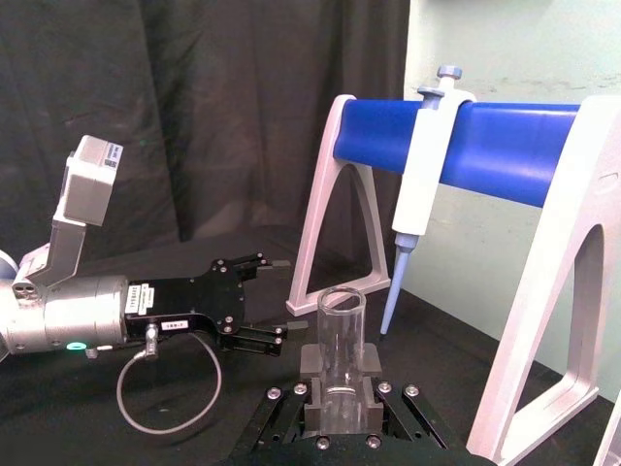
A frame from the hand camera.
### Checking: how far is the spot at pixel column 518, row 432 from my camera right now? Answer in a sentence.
The spot at pixel column 518, row 432 has a depth from the camera of 32.4 cm.

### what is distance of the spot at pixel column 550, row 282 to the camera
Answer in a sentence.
The spot at pixel column 550, row 282 lies at roughly 24.7 cm from the camera.

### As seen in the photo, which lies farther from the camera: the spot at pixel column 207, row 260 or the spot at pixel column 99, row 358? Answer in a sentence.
Between the spot at pixel column 207, row 260 and the spot at pixel column 99, row 358, the object deeper in the scene is the spot at pixel column 207, row 260.

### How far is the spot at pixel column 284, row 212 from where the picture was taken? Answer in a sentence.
The spot at pixel column 284, row 212 has a depth from the camera of 86.1 cm.

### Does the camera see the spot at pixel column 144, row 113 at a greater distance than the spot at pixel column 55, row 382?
yes

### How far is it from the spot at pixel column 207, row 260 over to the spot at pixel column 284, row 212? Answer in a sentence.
As the crow flies, the spot at pixel column 207, row 260 to the spot at pixel column 284, row 212 is 24.0 cm.

